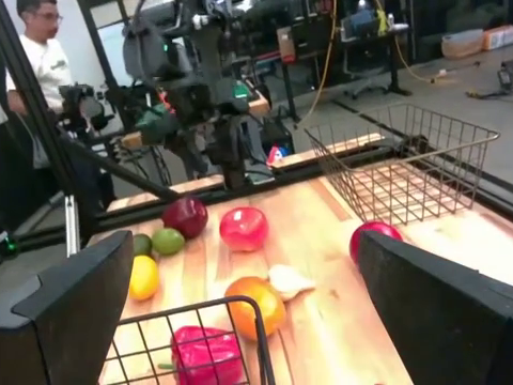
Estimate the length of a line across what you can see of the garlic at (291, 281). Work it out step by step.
True span ≈ 4.4 cm
Opposite edges: (278, 264), (299, 292)
Span in pixels = sqrt((299 - 278)^2 + (292 - 264)^2) = 35 px
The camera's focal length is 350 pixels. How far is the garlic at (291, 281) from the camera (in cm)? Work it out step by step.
Depth = focal length * true span / span in pixels = 350 * 4.4 / 35 = 44.0 cm
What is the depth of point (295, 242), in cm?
57.7
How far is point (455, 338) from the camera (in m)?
0.07
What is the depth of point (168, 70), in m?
0.47
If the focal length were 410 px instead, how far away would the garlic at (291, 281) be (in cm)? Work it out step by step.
Depth = focal length * true span / span in pixels = 410 * 4.4 / 35 = 51.5 cm
